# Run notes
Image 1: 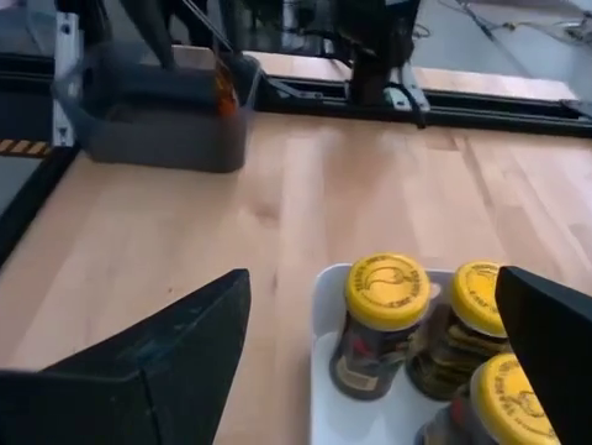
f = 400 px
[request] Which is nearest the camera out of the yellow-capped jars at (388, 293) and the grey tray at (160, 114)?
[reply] Looking at the yellow-capped jars at (388, 293) and the grey tray at (160, 114), the camera sits closer to the yellow-capped jars.
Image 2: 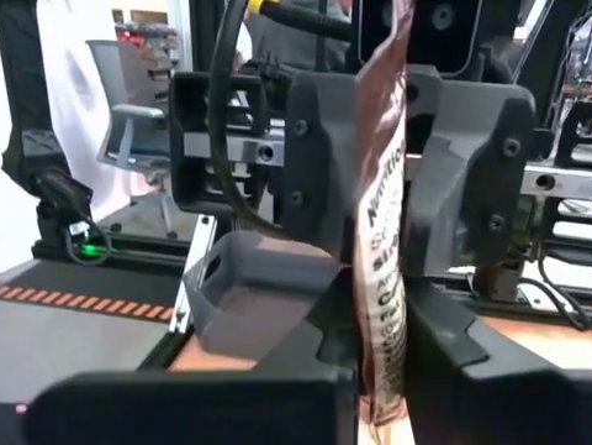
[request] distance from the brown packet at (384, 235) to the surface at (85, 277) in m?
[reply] Taking depth into account, the brown packet at (384, 235) and the surface at (85, 277) are 0.578 m apart.
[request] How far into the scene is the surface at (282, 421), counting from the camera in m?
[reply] In camera coordinates, the surface at (282, 421) has a depth of 0.037 m.
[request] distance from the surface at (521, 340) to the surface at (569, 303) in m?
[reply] The actual distance between the surface at (521, 340) and the surface at (569, 303) is close to 0.094 m.
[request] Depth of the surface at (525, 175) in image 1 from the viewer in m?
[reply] In camera coordinates, the surface at (525, 175) in image 1 has a depth of 0.503 m.
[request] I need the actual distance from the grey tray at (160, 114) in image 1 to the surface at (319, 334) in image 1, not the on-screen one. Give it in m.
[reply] As the crow flies, the grey tray at (160, 114) in image 1 to the surface at (319, 334) in image 1 is 0.372 m.
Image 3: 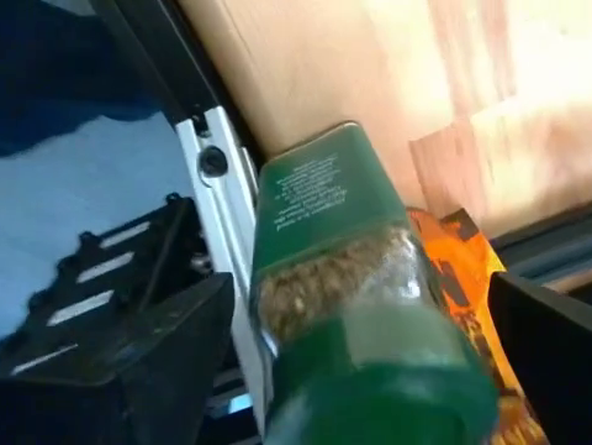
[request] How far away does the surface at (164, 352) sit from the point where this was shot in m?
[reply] Along the camera's viewing axis, the surface at (164, 352) is 0.067 m out.
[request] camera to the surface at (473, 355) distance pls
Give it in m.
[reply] The depth of the surface at (473, 355) is 0.071 m.
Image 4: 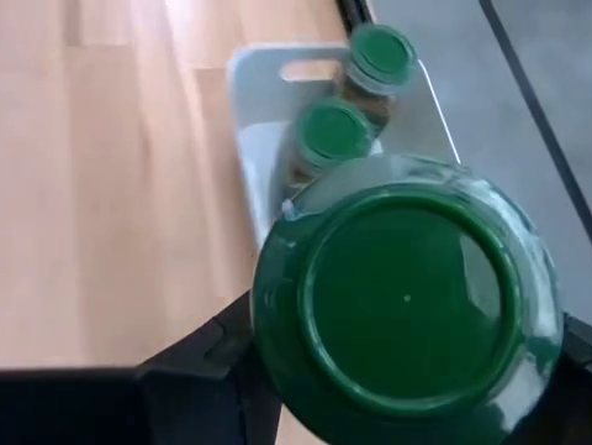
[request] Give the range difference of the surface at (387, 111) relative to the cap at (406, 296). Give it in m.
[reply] Behind the cap at (406, 296), at a greater camera distance, sits the surface at (387, 111), by 0.200 m.
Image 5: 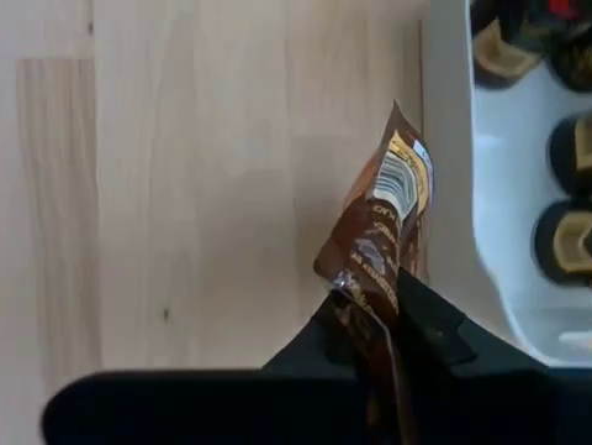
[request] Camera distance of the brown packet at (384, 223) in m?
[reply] The brown packet at (384, 223) lies at roughly 0.087 m from the camera.
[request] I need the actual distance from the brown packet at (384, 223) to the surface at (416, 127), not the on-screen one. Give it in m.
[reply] The direct distance between the brown packet at (384, 223) and the surface at (416, 127) works out to 0.146 m.
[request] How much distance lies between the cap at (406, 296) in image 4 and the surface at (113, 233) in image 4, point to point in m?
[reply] The segment joining the cap at (406, 296) in image 4 and the surface at (113, 233) in image 4 has a length of 0.265 m.
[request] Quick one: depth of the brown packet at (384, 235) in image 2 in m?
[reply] The brown packet at (384, 235) in image 2 appears at a camera distance of 0.076 m.
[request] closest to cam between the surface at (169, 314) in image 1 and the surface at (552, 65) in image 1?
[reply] Between the surface at (169, 314) in image 1 and the surface at (552, 65) in image 1, the one closer to the camera is the surface at (169, 314) in image 1.
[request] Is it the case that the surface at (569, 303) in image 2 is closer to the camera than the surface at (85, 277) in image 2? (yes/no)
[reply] Yes
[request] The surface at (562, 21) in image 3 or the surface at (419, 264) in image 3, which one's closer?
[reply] Of the surface at (419, 264) in image 3 and the surface at (562, 21) in image 3, nearest the camera position is the surface at (419, 264) in image 3.
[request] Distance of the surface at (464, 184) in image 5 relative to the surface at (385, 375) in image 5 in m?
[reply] distance from the surface at (385, 375) in image 5 to the surface at (464, 184) in image 5 is roughly 0.111 m
